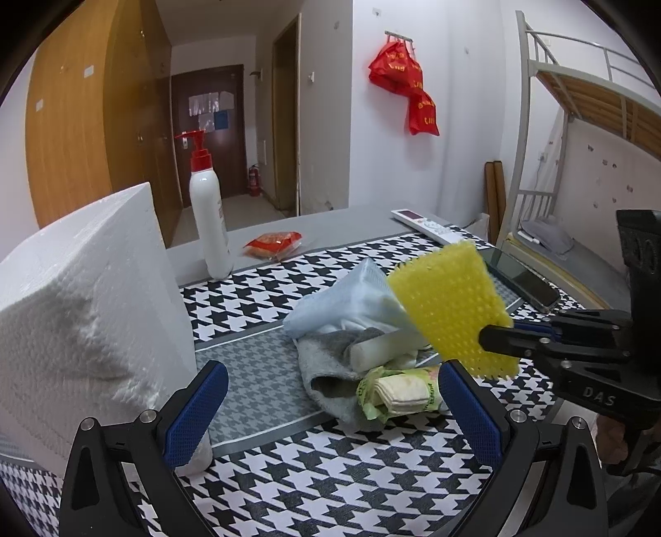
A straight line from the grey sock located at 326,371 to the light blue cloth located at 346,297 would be 2.2 in long.
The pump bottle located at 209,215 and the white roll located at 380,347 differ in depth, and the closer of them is the white roll.
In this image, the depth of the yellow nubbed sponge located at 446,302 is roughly 6.2 in.
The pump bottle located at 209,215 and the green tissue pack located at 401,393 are 10.9 in apart.
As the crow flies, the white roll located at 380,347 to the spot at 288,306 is 5.2 in.
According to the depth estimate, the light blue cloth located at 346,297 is 7.3 in from the camera.
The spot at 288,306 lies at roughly 11.1 in from the camera.
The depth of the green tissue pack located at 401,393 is 5.5 in.
